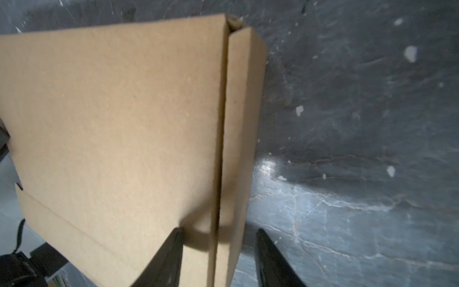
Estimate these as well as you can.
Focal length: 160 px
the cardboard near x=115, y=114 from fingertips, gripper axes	Left 6.3 centimetres; up 6.0 centimetres; forward 2.9 centimetres
